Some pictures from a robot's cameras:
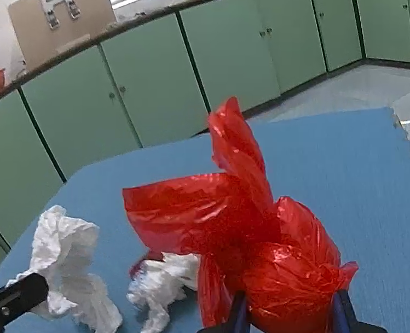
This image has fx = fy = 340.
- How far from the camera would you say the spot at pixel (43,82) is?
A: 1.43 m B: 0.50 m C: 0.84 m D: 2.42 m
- A
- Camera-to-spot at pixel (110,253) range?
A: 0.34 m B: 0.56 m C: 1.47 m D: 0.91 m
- A
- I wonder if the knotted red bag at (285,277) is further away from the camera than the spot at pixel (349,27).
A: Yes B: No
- B
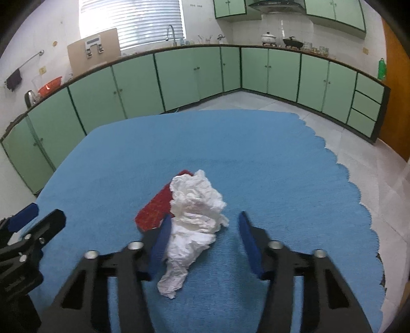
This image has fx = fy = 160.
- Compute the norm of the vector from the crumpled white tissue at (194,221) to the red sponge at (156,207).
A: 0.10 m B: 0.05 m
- B
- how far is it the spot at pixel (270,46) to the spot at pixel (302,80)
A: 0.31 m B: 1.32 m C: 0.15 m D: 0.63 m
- D
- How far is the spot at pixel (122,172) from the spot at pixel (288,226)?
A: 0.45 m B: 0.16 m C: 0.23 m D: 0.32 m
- C
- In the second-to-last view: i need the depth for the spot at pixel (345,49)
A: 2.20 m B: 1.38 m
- A
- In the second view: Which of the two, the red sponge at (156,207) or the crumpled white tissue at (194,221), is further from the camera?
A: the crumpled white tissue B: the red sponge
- B
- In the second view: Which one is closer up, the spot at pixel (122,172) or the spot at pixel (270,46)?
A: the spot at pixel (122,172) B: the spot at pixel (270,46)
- A
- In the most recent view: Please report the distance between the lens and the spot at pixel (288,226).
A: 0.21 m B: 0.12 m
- B
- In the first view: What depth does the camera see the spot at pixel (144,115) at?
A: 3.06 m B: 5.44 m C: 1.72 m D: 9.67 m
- C
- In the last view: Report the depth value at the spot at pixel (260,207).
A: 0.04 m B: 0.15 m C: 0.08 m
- B
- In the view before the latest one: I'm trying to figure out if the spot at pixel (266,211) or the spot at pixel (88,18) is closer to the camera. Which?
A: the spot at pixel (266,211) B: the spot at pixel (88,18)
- A
